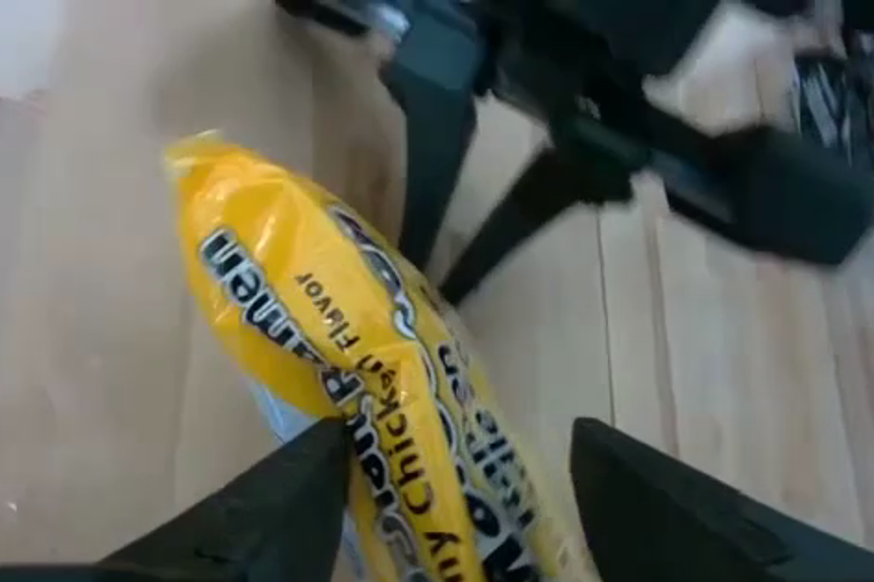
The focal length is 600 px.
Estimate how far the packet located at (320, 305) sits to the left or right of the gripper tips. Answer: Left: 0.025 m.
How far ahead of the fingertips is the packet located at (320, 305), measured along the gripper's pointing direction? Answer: 0.005 m.
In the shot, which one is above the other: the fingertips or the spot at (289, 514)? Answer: The fingertips.
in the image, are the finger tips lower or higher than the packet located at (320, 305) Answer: Lower.
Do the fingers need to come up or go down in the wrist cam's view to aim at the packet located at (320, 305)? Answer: Up.
